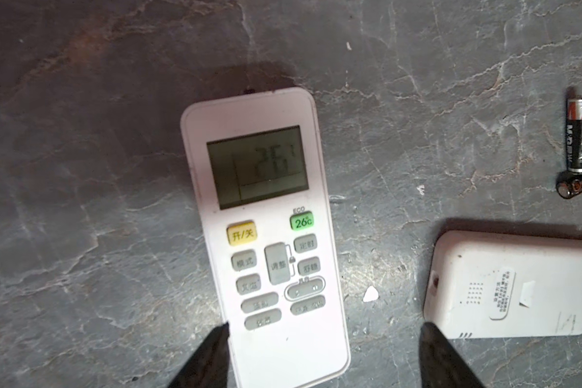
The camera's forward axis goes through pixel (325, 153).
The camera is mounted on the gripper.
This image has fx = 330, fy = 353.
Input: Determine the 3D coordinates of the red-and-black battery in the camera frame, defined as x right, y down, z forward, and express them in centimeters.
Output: [14.7, -2.7, 19.1]
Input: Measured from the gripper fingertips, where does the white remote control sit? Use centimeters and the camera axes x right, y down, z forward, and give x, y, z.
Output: [-2.9, -5.8, 4.1]
